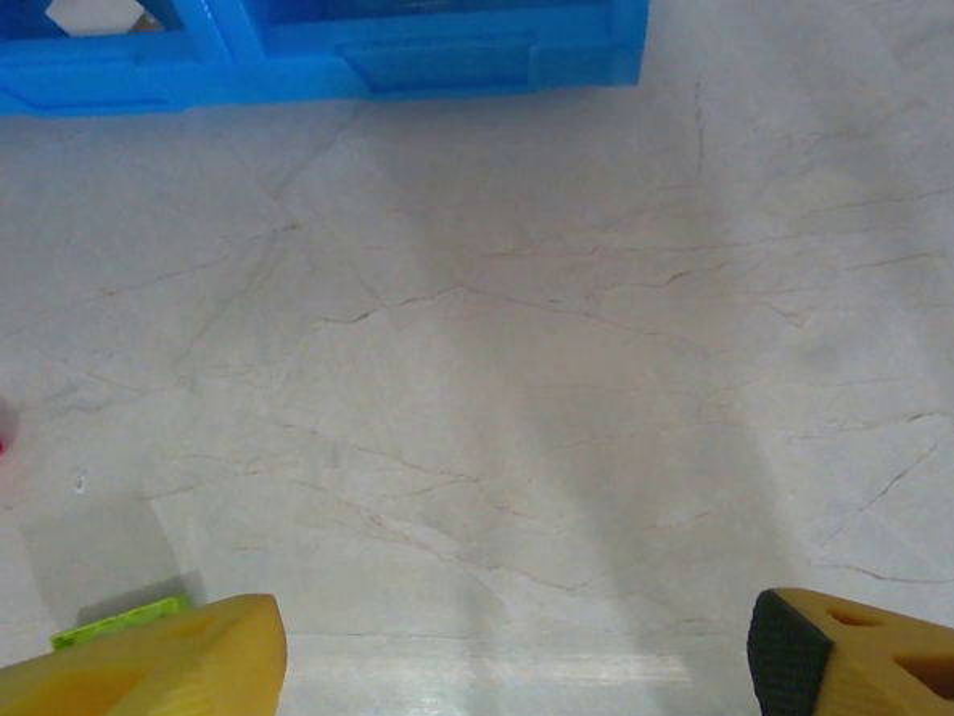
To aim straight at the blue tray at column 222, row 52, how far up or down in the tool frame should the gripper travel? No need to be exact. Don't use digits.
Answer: Three inches up.
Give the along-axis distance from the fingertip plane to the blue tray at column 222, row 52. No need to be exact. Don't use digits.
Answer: Eight inches.
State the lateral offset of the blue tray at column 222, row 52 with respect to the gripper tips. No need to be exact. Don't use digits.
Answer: Four inches left.
